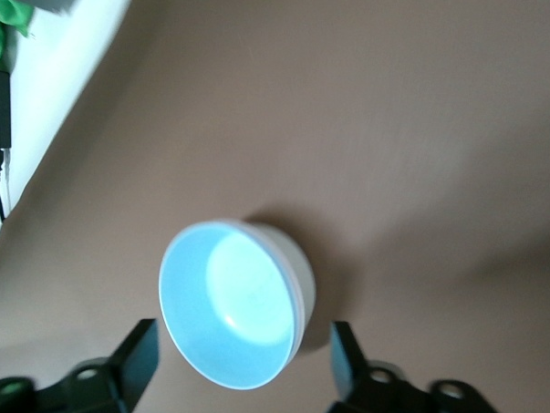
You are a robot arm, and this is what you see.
Q: From the spot at pixel (481, 382), how far is the spot at pixel (111, 276) in millimeters?
A: 374
Q: I want to know how far the spot at pixel (224, 34) is from the spot at pixel (326, 349). (Unit: millimeters)
A: 275
Q: From where this photo was taken, how far away is the spot at pixel (75, 285) in millimeters?
A: 450
Q: Find which of the spot at pixel (471, 256) and the spot at pixel (22, 47) lies farther from the camera.
A: spot at pixel (22, 47)
Q: Quick one: the spot at pixel (111, 276) nearer the lens than the spot at pixel (224, 34)?
A: no
Q: What's the depth of the spot at pixel (481, 382) in this frame in millimeters?
A: 229
Q: What distance is there between the spot at pixel (22, 47) and the spot at pixel (75, 285) in millimeters?
A: 326
Q: Camera distance of the spot at pixel (326, 349) in millimeters?
A: 282
